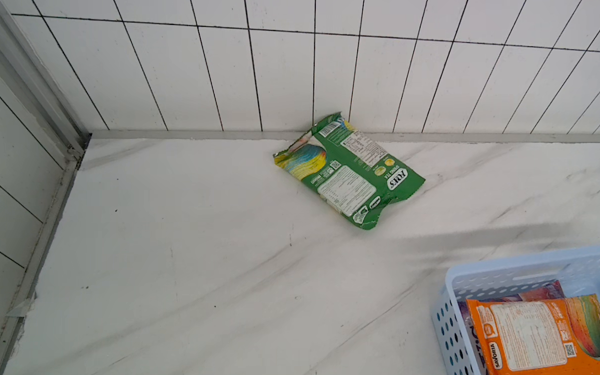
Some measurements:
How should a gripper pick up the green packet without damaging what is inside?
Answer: Grip it gently by an edge
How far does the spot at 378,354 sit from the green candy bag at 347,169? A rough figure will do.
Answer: 9 inches
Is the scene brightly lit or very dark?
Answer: Brightly lit
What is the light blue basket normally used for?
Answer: It is used for holding and storing small items.
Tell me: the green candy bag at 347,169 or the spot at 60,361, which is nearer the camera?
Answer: the spot at 60,361
